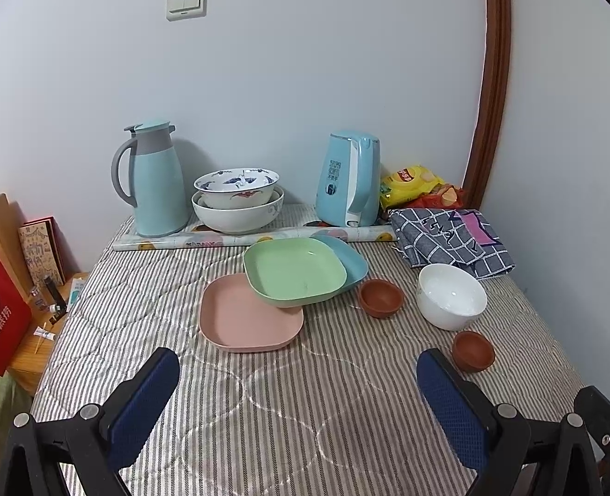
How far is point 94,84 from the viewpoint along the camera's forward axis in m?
0.465

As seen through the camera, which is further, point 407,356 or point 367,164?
point 367,164

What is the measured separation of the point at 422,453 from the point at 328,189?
20.26 inches

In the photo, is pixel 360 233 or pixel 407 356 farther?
pixel 360 233

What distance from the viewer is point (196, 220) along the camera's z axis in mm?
633

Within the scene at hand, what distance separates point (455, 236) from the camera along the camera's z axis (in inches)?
22.21

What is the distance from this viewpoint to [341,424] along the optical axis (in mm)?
276

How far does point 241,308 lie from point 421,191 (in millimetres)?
505

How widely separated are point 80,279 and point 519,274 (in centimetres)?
123.4

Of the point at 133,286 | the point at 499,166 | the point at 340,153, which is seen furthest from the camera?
the point at 499,166

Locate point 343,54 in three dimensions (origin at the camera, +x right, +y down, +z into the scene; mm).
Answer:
(93, -460, 558)

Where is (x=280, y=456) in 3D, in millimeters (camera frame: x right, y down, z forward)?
(-25, 218, 241)

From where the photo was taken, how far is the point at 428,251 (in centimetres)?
49.6

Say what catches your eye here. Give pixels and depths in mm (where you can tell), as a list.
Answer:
- white bowl (451,294): 436 mm
- electric kettle (350,178): 568 mm
- blue plate (352,260): 511 mm
- pink plate (248,315): 403 mm
- checked cloth (447,234): 563 mm
- rolled sheet (252,239)

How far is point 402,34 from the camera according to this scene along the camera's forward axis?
53.6cm

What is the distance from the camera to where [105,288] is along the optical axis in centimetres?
42.5

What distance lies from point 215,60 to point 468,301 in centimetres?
70.2

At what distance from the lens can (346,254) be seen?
0.524 meters
